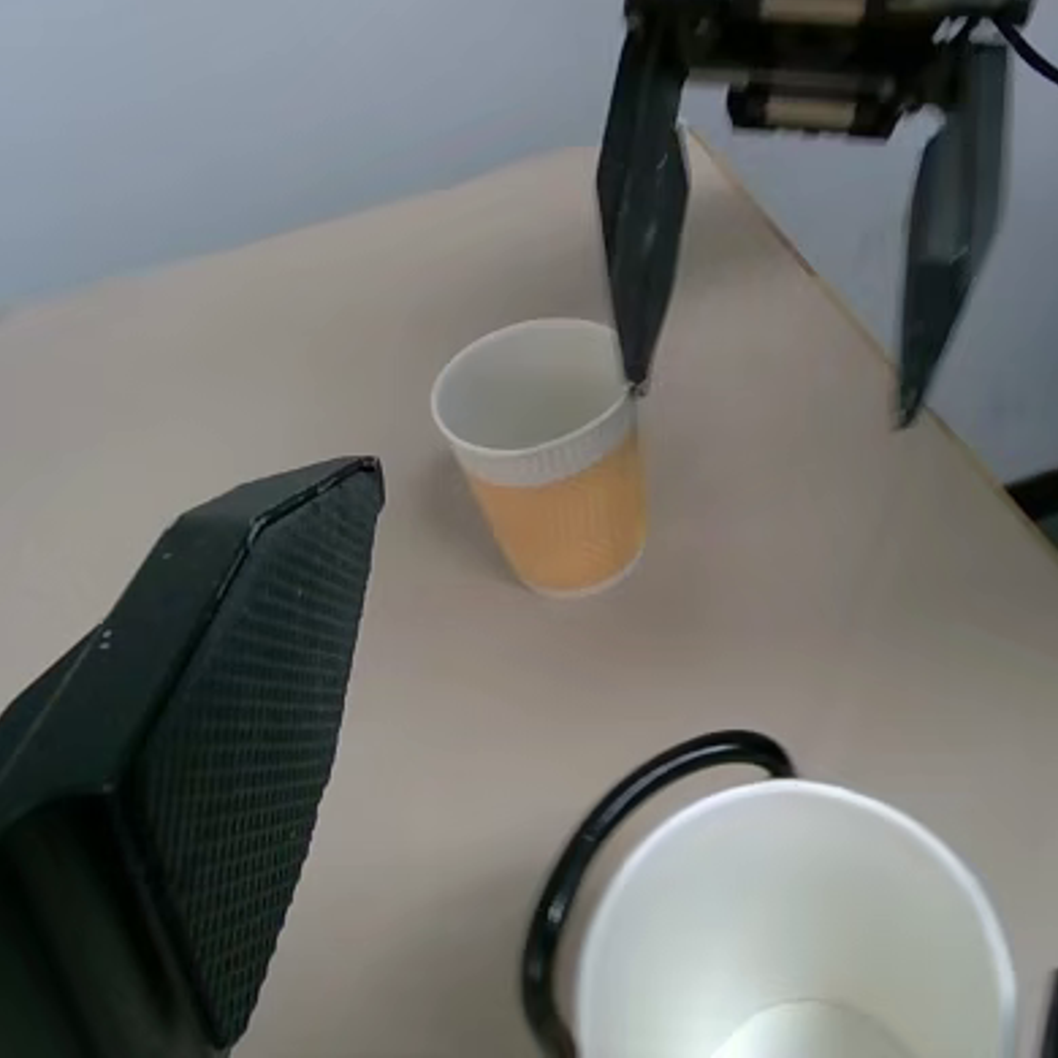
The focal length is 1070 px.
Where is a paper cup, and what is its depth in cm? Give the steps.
Position in the image: (511, 394)
Edges: (510, 329), (590, 592)
Apparent span = √((590 − 510)² + (592 − 329)²) = 275 px
True span ≈ 10.0 cm
Distance from the camera = focal length × true span / apparent span = 1070 × 10.0 / 275 = 38.9 cm
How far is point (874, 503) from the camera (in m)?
0.402
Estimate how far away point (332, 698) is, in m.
0.089
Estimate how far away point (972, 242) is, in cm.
18.8
